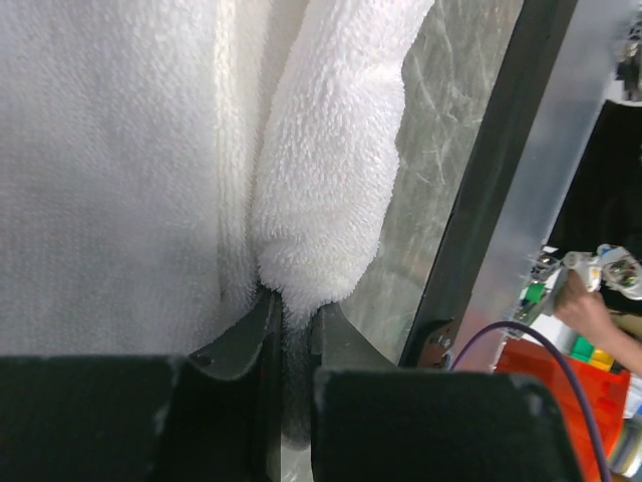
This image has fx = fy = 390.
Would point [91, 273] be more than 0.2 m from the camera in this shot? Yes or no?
no
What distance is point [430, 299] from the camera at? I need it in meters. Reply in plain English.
Point [430, 299] is at a depth of 0.333 m.
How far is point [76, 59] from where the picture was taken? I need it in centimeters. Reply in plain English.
The camera is separated from point [76, 59] by 8.0 cm.
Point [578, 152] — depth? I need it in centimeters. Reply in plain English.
The estimated depth of point [578, 152] from the camera is 65.4 cm.
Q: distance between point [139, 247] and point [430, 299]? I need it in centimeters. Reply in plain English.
The distance of point [139, 247] from point [430, 299] is about 27.4 cm.
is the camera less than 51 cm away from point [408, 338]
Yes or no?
yes
